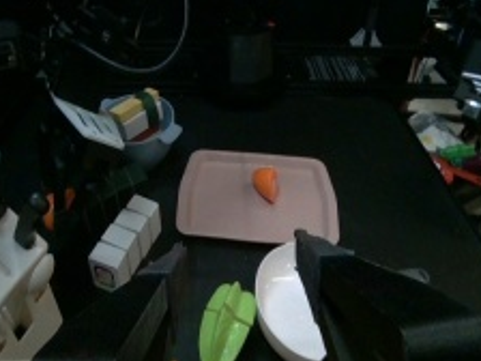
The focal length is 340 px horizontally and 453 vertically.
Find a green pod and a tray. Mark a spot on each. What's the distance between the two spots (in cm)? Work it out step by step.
Green pod: at (228, 327), depth ≈ 34.5 cm
Tray: at (217, 203), depth ≈ 52.0 cm
Difference across the image ≈ 9.7 cm
Depth difference = 52.0 − 34.5 = 17.5 cm
Total distance = √(difference across the image² + depth difference²) = √(9.7² + 17.5²) = 20.0 cm
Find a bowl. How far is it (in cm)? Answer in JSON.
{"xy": [293, 289], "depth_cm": 41.1}
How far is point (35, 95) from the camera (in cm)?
71.1
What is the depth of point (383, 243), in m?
0.484
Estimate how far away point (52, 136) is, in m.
0.359
